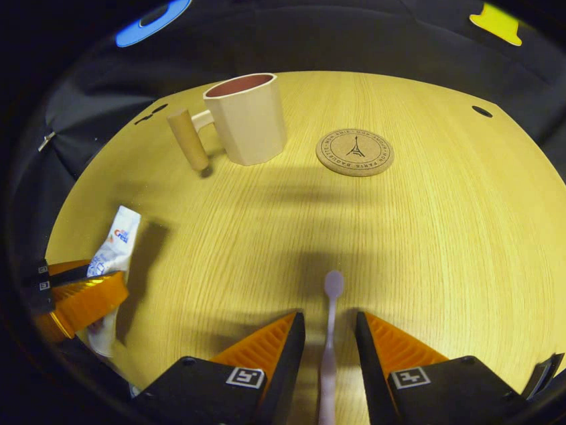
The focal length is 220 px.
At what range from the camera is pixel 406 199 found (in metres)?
0.178

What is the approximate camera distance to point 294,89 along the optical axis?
0.361m

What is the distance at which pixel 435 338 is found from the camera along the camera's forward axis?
103 mm

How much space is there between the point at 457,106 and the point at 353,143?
320 mm

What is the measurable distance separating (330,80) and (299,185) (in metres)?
0.344

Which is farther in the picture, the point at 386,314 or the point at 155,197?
the point at 155,197

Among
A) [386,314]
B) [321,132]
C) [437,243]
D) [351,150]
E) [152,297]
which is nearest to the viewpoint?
[386,314]

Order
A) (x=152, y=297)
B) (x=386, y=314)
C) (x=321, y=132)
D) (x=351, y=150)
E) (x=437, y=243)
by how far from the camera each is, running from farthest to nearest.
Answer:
(x=321, y=132), (x=351, y=150), (x=152, y=297), (x=437, y=243), (x=386, y=314)

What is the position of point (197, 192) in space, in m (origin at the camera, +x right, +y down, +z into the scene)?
(-0.097, -0.026, 0.231)

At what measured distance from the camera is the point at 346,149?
0.745ft

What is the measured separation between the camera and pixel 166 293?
6.64 inches

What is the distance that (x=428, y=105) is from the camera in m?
0.283

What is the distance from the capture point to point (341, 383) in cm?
10.2

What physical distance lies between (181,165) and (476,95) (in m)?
0.724

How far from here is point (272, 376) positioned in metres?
0.070

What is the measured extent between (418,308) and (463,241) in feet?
0.275

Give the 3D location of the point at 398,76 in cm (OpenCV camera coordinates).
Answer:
(27.0, -41.0, 38.7)

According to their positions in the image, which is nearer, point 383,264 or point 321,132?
point 383,264

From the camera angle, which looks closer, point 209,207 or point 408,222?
point 408,222

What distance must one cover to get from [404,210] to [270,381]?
0.181 metres

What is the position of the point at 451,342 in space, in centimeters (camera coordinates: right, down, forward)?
(12.3, 11.3, 9.6)

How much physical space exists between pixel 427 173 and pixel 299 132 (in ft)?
0.549

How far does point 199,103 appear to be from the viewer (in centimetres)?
40.5
